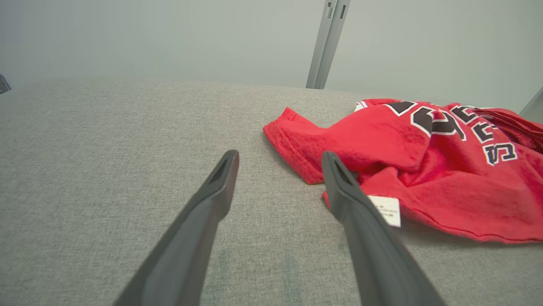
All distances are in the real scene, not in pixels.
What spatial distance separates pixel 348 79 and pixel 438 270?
68.0 centimetres

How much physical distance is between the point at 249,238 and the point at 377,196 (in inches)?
4.21

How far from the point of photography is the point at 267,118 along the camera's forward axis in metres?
0.286

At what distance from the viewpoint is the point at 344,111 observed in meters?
0.336

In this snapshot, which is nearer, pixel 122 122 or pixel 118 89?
pixel 122 122

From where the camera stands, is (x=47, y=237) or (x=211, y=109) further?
(x=211, y=109)

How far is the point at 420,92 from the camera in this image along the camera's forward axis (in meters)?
0.790

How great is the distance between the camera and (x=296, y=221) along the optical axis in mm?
173

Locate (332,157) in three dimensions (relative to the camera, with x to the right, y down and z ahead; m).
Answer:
(0.029, 0.005, 0.097)

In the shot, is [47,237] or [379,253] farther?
[47,237]

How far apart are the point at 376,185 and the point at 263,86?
0.282 metres

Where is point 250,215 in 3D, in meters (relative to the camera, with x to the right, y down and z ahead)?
(-0.017, 0.059, 0.172)

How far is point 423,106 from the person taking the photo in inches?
8.79

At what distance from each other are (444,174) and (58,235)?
329 mm

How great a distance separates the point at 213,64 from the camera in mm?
643

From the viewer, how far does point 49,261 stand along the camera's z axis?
12.8 centimetres

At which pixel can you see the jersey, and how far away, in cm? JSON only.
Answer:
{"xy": [424, 169], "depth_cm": 20.7}

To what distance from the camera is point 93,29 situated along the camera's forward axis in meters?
0.544
